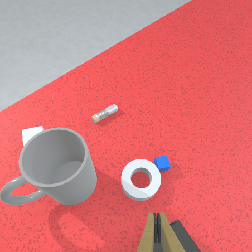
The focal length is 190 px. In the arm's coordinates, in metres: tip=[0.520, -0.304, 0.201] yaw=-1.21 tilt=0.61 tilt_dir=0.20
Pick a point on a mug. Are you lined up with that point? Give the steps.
Mug: at (53, 167)
Going straight down, the gripper lands at: (141, 230)
Gap right in the image ≈ -0.133 m
Gap up in the image ≈ 0.079 m
Image right, in the arm's axes = (cos(yaw), sin(yaw)) = (cos(-1.21), sin(-1.21)) = (0.353, -0.936)
Image up, in the arm's axes = (-sin(yaw), cos(yaw)) = (0.936, 0.353)
Move = gap right · image right + gap up · image up = -0.133 · (0.353, -0.936) + 0.079 · (0.936, 0.353) = (0.027, 0.152) m
New position = tip + move = (0.520, -0.304) + (0.027, 0.152) = (0.547, -0.152) m
Distance to move = √(0.027² + 0.152²) = 0.154 m
Lined up (within 0.02 m)? 0.154 ≥ 0.02, so no
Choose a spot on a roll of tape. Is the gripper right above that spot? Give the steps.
Roll of tape: at (147, 170)
Going straight down, the gripper lands at: (141, 230)
Gap right in the image ≈ 0.006 m
Gap up in the image ≈ 0.082 m
Image right, in the arm's axes = (cos(yaw), sin(yaw)) = (cos(-1.21), sin(-1.21)) = (0.353, -0.936)
Image up, in the arm's axes = (-sin(yaw), cos(yaw)) = (0.936, 0.353)
Move = gap right · image right + gap up · image up = 0.006 · (0.353, -0.936) + 0.082 · (0.936, 0.353) = (0.079, 0.023) m
New position = tip + move = (0.520, -0.304) + (0.079, 0.023) = (0.599, -0.281) m
Distance to move = √(0.079² + 0.023²) = 0.082 m
Lined up (within 0.02 m)? 0.082 ≥ 0.02, so no
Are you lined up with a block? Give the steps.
Block: at (162, 163)
Going straight down, the gripper lands at: (141, 230)
Gap right in the image ≈ 0.030 m
Gap up in the image ≈ 0.093 m
Image right, in the arm's axes = (cos(yaw), sin(yaw)) = (cos(-1.21), sin(-1.21)) = (0.353, -0.936)
Image up, in the arm's axes = (-sin(yaw), cos(yaw)) = (0.936, 0.353)
Move = gap right · image right + gap up · image up = 0.030 · (0.353, -0.936) + 0.093 · (0.936, 0.353) = (0.098, 0.005) m
New position = tip + move = (0.520, -0.304) + (0.098, 0.005) = (0.618, -0.299) m
Distance to move = √(0.098² + 0.005²) = 0.098 m
Lined up (within 0.02 m)? 0.098 ≥ 0.02, so no
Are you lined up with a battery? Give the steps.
Battery: at (104, 113)
Going straight down, the gripper lands at: (141, 230)
Gap right in the image ≈ -0.072 m
Gap up in the image ≈ 0.186 m
Image right, in the arm's axes = (cos(yaw), sin(yaw)) = (cos(-1.21), sin(-1.21)) = (0.353, -0.936)
Image up, in the arm's axes = (-sin(yaw), cos(yaw)) = (0.936, 0.353)
Move = gap right · image right + gap up · image up = -0.072 · (0.353, -0.936) + 0.186 · (0.936, 0.353) = (0.149, 0.133) m
New position = tip + move = (0.520, -0.304) + (0.149, 0.133) = (0.669, -0.171) m
Distance to move = √(0.149² + 0.133²) = 0.200 m
Lined up (within 0.02 m)? 0.200 ≥ 0.02, so no
